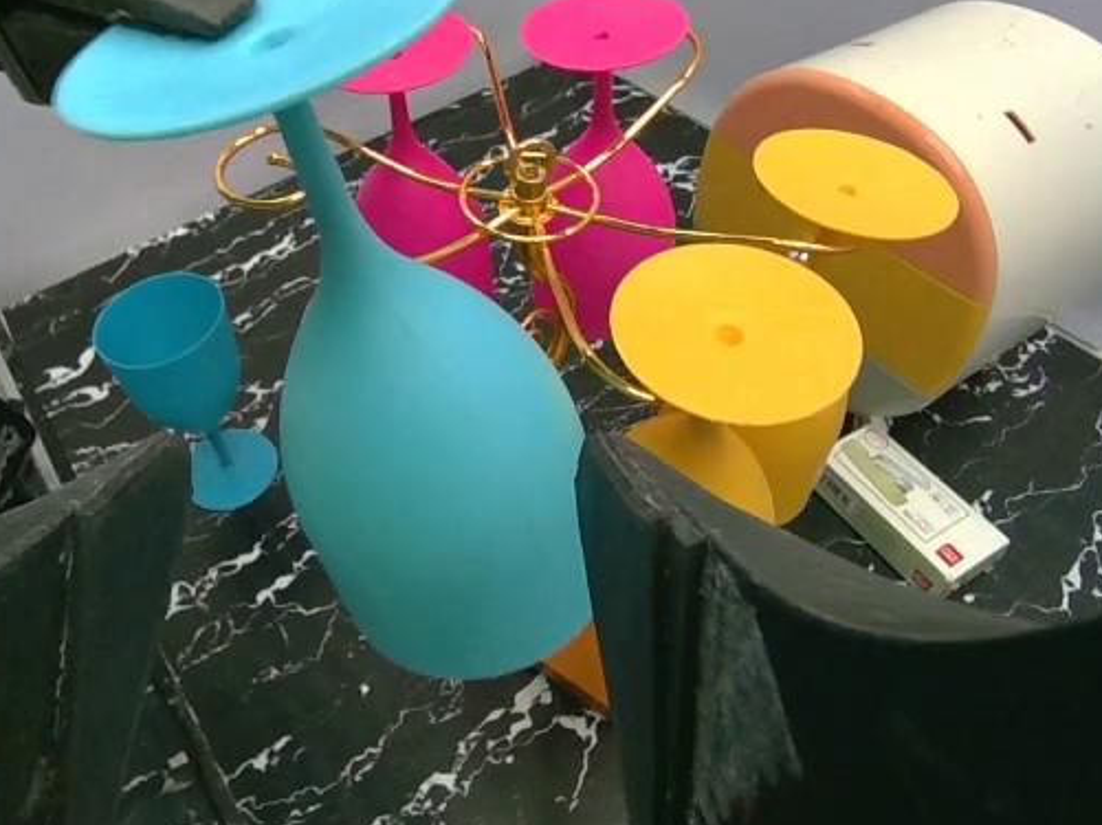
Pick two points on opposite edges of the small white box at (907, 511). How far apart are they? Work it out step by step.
True span: about 6.4 cm
Opposite edges: (873, 549), (938, 477)
Apparent span = sqrt((938 - 873)^2 + (549 - 477)^2) = 97 px
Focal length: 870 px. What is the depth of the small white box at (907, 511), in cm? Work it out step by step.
Depth = focal length * true span / apparent span = 870 * 6.4 / 97 = 57.4 cm
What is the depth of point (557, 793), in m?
0.489
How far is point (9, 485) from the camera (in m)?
0.546
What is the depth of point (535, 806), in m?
0.486
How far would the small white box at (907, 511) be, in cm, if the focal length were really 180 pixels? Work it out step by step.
Depth = focal length * true span / apparent span = 180 * 6.4 / 97 = 11.9 cm
